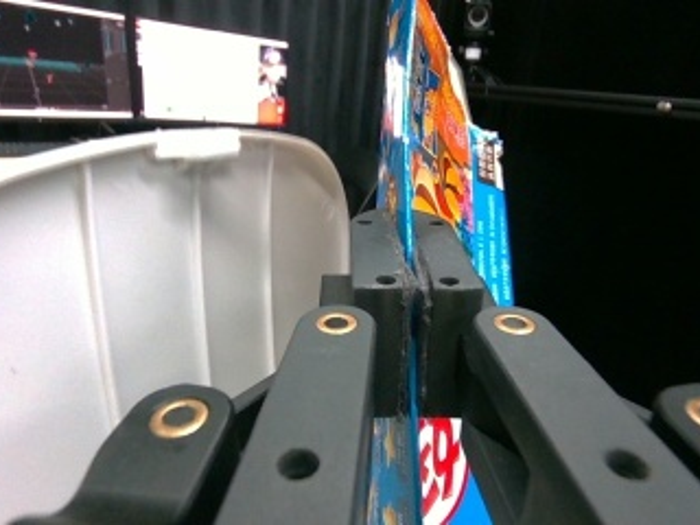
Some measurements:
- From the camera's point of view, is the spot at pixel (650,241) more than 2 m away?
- no
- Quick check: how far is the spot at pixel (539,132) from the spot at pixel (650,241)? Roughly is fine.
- Close to 0.40 m.
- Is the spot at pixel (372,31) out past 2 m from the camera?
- yes
